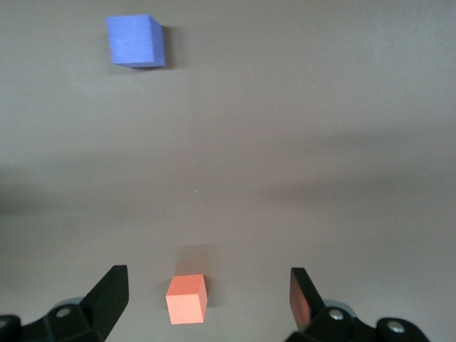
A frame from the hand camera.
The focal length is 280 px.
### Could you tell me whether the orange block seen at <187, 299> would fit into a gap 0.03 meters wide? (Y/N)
N.

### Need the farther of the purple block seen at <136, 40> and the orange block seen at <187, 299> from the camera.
orange block

